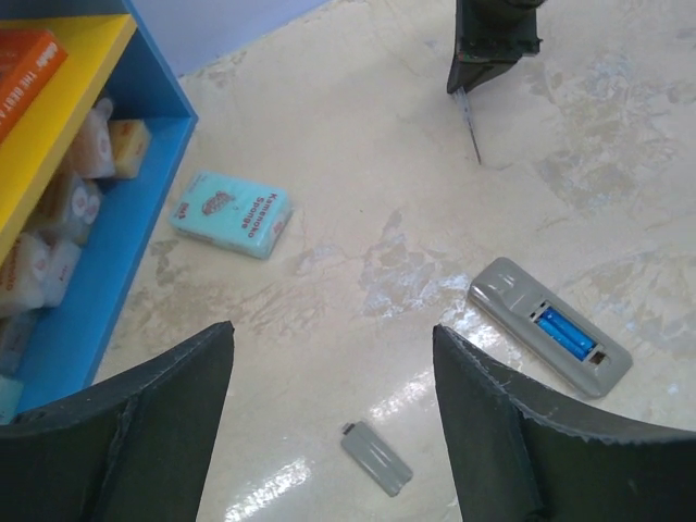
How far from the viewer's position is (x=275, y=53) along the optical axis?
0.575 metres

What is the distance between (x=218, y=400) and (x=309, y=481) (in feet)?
0.760

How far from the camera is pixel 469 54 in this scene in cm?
38.6

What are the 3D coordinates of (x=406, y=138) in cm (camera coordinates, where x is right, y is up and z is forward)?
(5.7, 14.1, 47.4)

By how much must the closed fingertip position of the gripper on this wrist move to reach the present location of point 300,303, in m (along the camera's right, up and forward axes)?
(-0.042, -0.012, 0.247)

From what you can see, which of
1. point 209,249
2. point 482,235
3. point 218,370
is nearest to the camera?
point 218,370

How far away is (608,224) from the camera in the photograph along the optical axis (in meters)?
0.394

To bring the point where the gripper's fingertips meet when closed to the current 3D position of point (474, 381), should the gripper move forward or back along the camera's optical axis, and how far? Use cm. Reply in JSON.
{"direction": "back", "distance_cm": 5.1}

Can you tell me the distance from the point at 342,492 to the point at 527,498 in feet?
0.937

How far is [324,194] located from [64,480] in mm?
405

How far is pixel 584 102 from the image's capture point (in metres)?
0.467

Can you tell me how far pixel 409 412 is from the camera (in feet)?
1.113

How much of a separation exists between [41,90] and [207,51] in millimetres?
282

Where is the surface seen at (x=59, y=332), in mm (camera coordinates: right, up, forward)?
(-282, -64, 399)

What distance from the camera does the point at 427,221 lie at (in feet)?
1.378

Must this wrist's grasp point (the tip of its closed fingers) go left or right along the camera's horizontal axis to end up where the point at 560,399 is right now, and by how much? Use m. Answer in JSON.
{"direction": "right", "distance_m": 0.049}

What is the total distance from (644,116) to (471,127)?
18.1 cm

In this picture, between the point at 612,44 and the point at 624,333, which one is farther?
the point at 612,44

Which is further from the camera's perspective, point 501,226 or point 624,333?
point 501,226

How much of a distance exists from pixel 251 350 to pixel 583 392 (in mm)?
274

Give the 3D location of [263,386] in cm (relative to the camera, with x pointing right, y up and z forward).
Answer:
(-7.8, -10.5, 36.3)

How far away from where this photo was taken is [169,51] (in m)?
0.570

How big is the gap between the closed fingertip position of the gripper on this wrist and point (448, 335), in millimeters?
41

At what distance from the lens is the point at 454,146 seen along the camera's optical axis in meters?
0.460

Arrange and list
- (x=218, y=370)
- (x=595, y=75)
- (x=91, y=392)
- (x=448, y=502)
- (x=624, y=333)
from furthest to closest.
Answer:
(x=595, y=75)
(x=624, y=333)
(x=448, y=502)
(x=218, y=370)
(x=91, y=392)

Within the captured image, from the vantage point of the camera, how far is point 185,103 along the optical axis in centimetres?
50.4

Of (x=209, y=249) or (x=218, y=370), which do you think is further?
(x=209, y=249)
